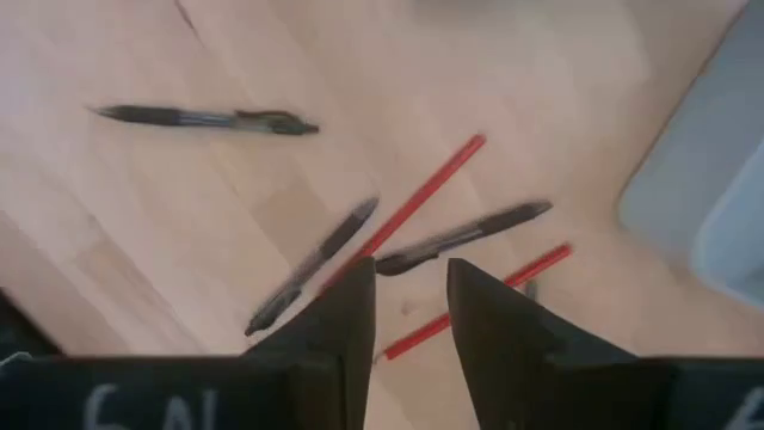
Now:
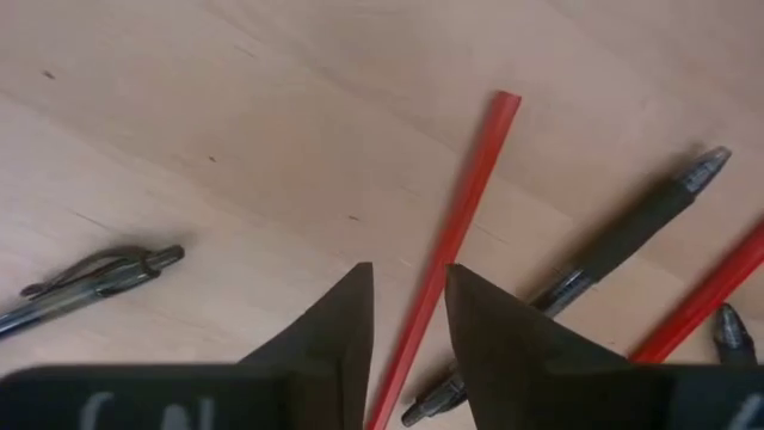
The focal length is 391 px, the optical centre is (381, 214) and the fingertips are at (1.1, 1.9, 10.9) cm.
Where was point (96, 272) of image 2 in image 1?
[275, 120]
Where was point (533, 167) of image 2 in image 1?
[478, 172]
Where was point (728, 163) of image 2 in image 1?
[551, 209]
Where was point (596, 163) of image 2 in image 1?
[504, 182]
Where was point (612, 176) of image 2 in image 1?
[508, 192]
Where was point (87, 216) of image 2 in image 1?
[279, 91]
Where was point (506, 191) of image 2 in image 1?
[463, 177]
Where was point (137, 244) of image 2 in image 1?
[298, 117]
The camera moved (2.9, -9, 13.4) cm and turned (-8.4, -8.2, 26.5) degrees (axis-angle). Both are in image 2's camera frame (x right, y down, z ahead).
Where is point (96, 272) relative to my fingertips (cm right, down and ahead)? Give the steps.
Same point in image 1: (275, 120)
Lens distortion: small
With the camera's turn undone = (275, 120) rotated by (8.4, 8.2, -26.5) degrees = (285, 109)
Parallax in x = 285 − 96 = 189 px
Pixels from centre = 285 − 381 = -96 px
Depth = (focal length × move right − pixels from centre × move ahead) ÷ parallax = (391 × 2.9 − (-96) × 13.4) ÷ 189 = (1133.9 − (-1286.4)) ÷ 189 = 2420.3 ÷ 189 = 12.8 cm
Right of the camera ≈ -9.5 cm
Down from the camera ≈ 1.9 cm
From the fingertips = (right, down, depth) − fingertips = (-9.5, 1.9, 12.8) − (1.1, 1.9, 10.9) = (-10.6, 0.0, 1.9) cm
Is that point where the fingertips would close? no
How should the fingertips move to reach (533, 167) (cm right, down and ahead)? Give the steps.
Same point in image 1: (478, 172)
Lens distortion: small
With the camera's turn undone = (478, 172) rotated by (8.4, 8.2, -26.5) degrees = (497, 55)
Parallax in y = 55 − 167 = -112 px
Pixels from centre = 55 − 214 = -159 px
Depth = (focal length × move down − pixels from centre × move ahead) ÷ parallax = (391 × (-9) − (-159) × 13.4) ÷ (-112) = (-3519 − (-2130.6)) ÷ (-112) = -1388.4 ÷ (-112) = 12.4 cm
Right of the camera = (x − centre x) × depth ÷ focal length = (533 − 381) × 12.4 ÷ 391 = 4.8 cm
Down from the camera = (y − centre y) × depth ÷ focal length = (167 − 214) × 12.4 ÷ 391 = -1.5 cm
From the fingertips = (right, down, depth) − fingertips = (4.8, -1.5, 12.4) − (1.1, 1.9, 10.9) = (3.7, -3.4, 1.5) cm
Is that point where the fingertips would close? no
